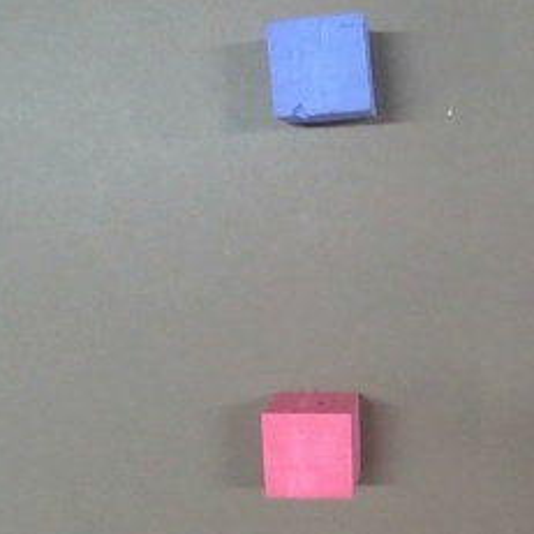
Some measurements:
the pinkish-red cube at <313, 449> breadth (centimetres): 6.6
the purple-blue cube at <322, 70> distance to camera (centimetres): 55.5
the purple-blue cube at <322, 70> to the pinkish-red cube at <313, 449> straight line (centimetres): 24.3
